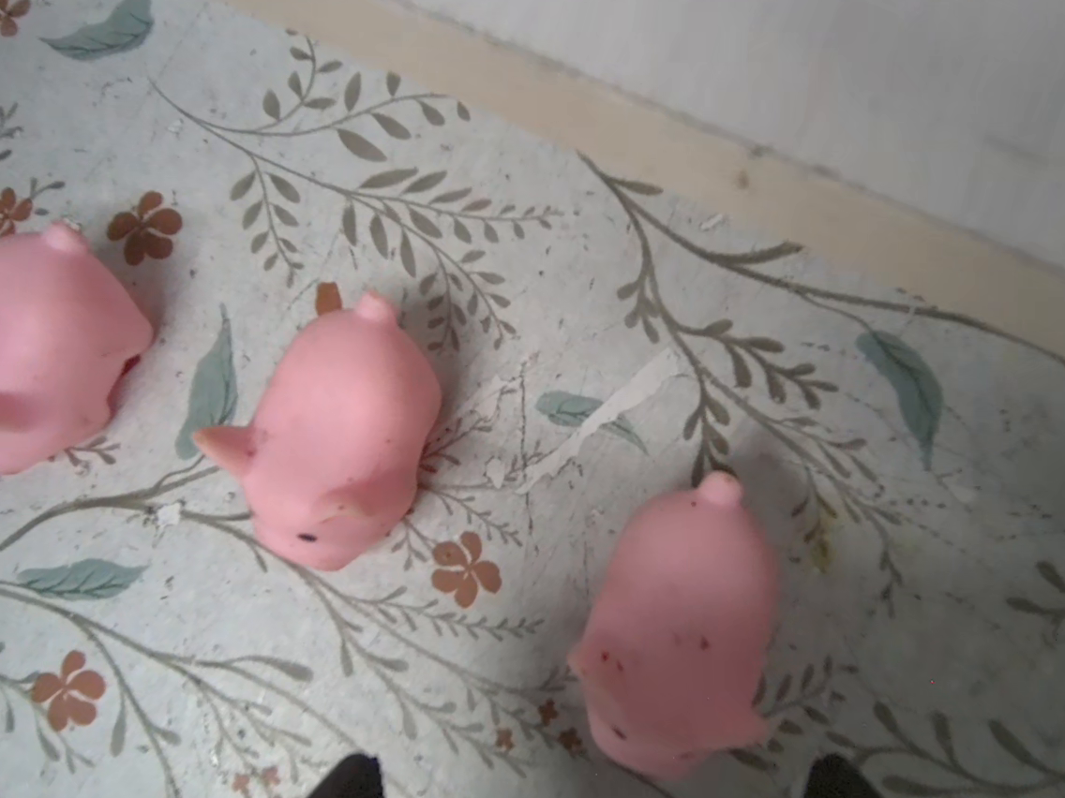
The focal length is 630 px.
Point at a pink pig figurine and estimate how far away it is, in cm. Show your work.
Pixel: (668, 657)
Edges: (590, 618), (772, 631)
Size in pixels = √((772 − 590)² + (631 − 618)²) = 182 px
Actual size ≈ 3.0 cm
Distance = focal length × actual size ÷ size in pixels = 630 × 3.0 ÷ 182 = 10.4 cm
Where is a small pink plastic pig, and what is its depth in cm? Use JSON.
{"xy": [19, 356], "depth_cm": 11.8}
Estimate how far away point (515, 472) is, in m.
0.131
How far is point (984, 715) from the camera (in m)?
0.119
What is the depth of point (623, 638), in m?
0.102
